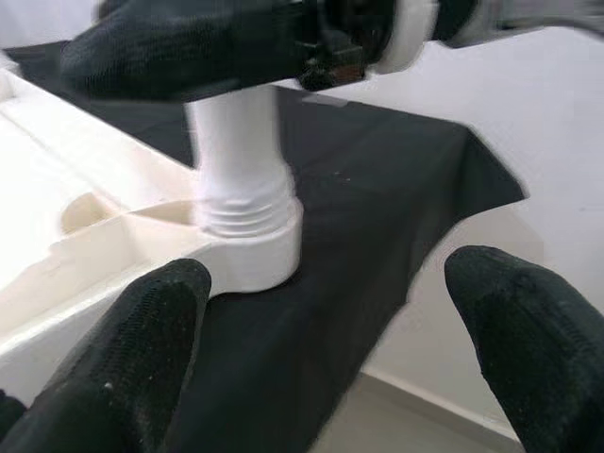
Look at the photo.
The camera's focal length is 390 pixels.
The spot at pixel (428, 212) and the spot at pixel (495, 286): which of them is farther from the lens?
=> The spot at pixel (428, 212).
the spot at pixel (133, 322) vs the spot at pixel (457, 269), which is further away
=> The spot at pixel (457, 269).
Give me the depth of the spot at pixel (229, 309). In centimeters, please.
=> About 22.3 centimeters.
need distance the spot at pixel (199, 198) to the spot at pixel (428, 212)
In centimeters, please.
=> About 24.5 centimeters.
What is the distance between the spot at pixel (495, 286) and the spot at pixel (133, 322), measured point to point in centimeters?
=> About 7.2 centimeters.
